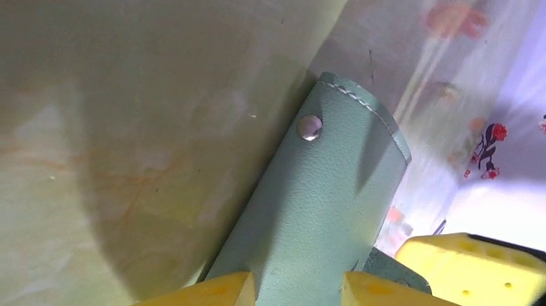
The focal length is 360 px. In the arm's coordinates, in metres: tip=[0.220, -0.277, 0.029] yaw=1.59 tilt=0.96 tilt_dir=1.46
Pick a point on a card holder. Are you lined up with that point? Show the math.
Card holder: at (310, 209)
Where the gripper would land if it went straight down: (290, 262)
Gap right in the image ≈ 0.010 m
Gap up in the image ≈ 0.012 m
Image right, in the arm's axes = (cos(yaw), sin(yaw)) = (cos(1.59), sin(1.59)) = (-0.019, 1.000)
Image up, in the arm's axes = (-sin(yaw), cos(yaw)) = (-1.000, -0.019)
Move = gap right × image right + gap up × image up = 0.010 × (-0.019, 1.000) + 0.012 × (-1.000, -0.019) = (-0.012, 0.010) m
Target = tip + move = (0.220, -0.277) + (-0.012, 0.010) = (0.208, -0.267) m
Length of the move = √((-0.012)² + 0.010²) = 0.016 m
Lined up (within 0.02 m)? 0.016 < 0.02, so yes
